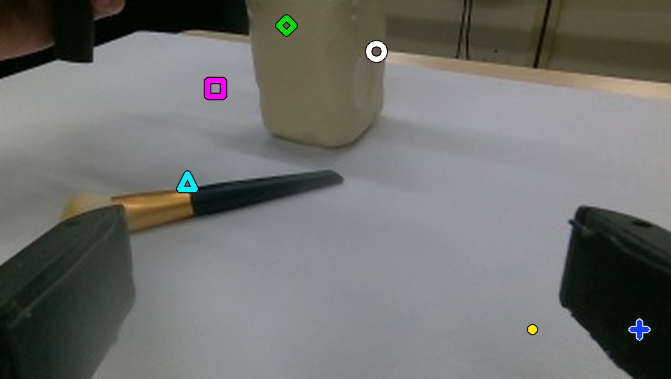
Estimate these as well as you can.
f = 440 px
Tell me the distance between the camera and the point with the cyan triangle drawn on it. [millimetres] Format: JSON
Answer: {"answer_mm": 304}
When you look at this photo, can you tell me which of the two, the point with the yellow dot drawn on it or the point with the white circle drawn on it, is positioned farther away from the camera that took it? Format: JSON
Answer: {"answer": "point with the white circle drawn on it"}
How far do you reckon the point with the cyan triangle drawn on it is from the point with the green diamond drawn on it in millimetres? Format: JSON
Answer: {"answer_mm": 126}
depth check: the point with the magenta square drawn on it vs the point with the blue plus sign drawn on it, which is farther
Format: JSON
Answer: {"answer": "point with the magenta square drawn on it"}
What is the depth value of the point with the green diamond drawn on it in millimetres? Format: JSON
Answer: {"answer_mm": 285}
